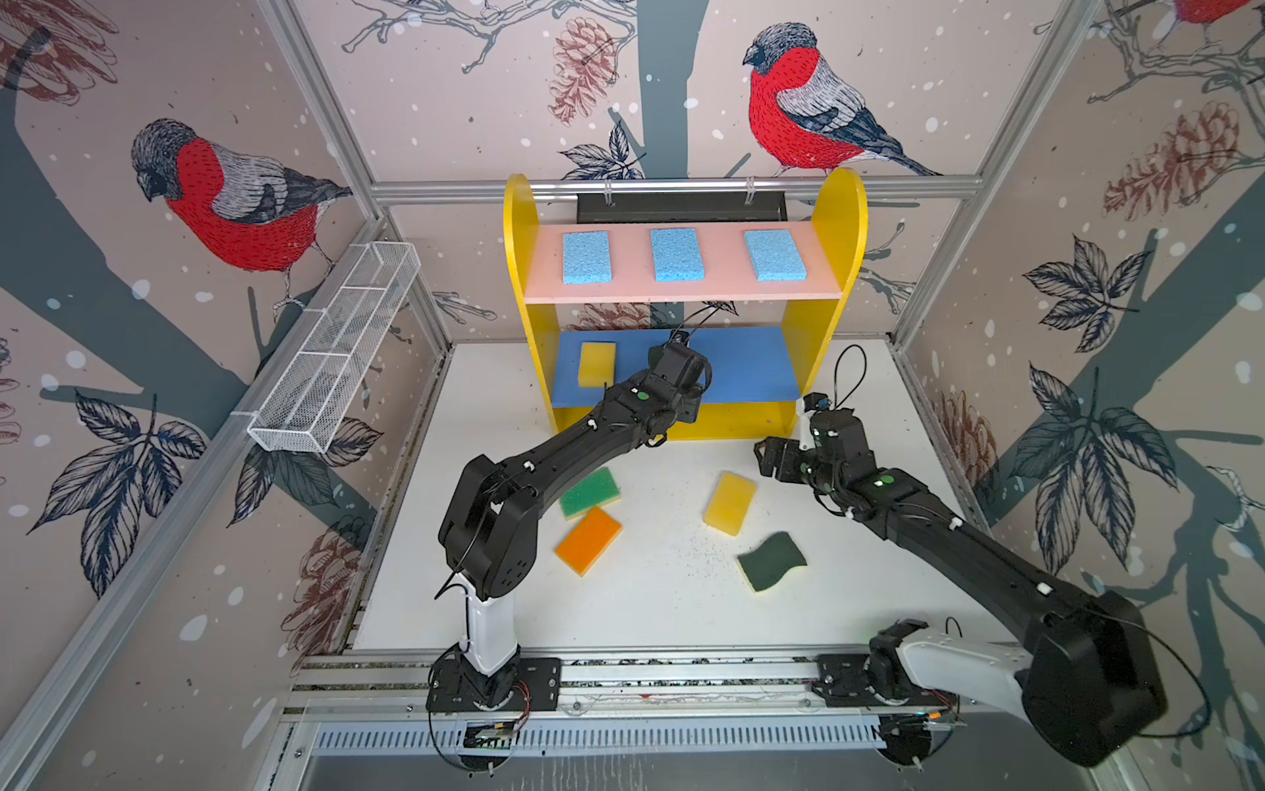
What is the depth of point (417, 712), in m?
0.737
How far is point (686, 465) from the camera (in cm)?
100.3
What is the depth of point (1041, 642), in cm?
41.1
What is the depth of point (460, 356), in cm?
122.1
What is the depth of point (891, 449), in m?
1.021
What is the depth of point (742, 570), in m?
0.849
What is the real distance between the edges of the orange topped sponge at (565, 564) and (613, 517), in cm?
11.9
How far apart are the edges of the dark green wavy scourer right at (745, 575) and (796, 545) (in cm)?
11.1
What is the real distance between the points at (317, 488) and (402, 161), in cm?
62.2
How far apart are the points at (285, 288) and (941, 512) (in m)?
0.984
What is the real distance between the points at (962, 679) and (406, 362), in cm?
115.7
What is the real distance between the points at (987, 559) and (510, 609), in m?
0.537
